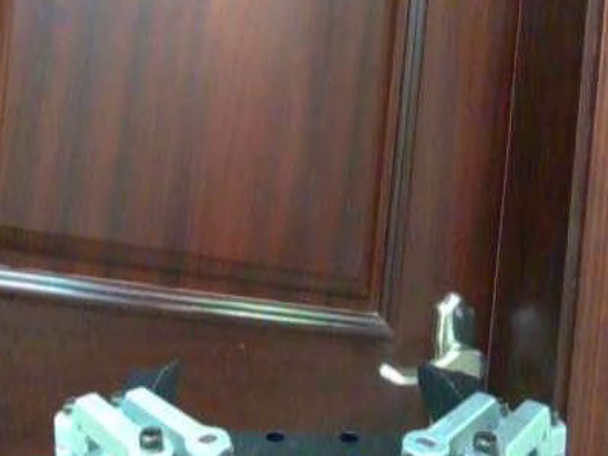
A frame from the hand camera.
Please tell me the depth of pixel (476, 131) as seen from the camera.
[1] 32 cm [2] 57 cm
2
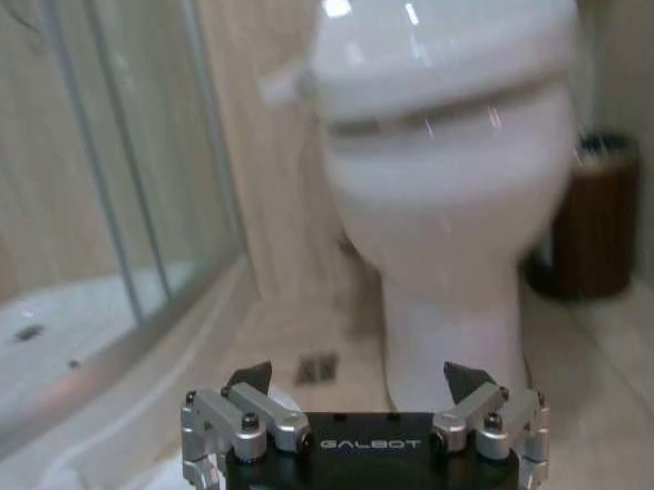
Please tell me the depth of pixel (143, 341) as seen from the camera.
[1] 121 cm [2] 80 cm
2
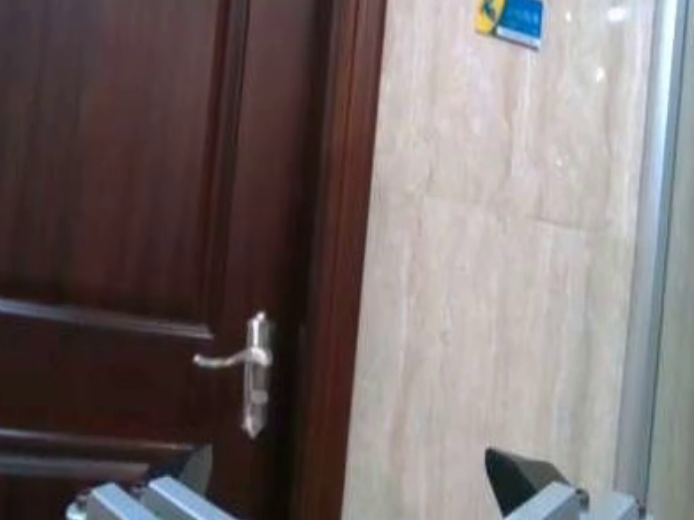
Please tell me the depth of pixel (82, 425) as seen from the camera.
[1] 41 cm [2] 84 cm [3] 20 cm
2
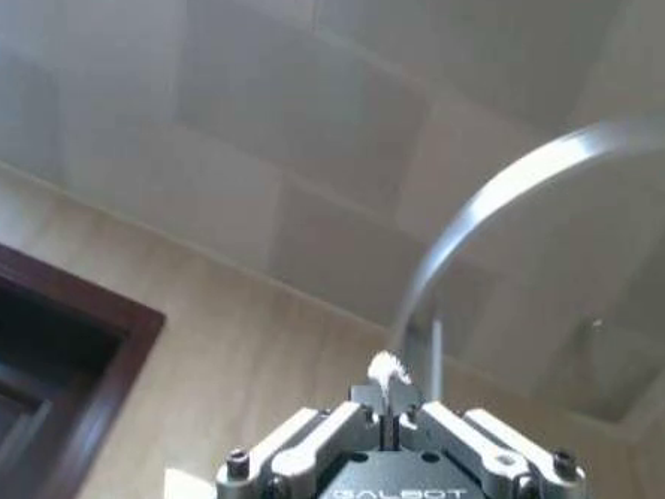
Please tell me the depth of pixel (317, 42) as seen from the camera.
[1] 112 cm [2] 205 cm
1
